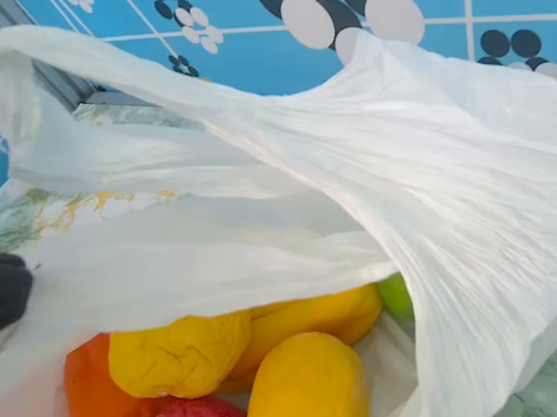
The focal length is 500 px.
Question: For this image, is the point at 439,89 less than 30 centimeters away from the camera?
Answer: yes

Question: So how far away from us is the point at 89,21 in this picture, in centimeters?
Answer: 66.3 centimeters

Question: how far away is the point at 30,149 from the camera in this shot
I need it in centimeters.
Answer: 17.6 centimeters

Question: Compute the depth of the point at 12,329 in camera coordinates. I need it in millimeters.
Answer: 147 millimeters

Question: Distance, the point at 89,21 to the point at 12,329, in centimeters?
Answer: 58.7 centimeters

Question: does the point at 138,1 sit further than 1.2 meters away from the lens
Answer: no

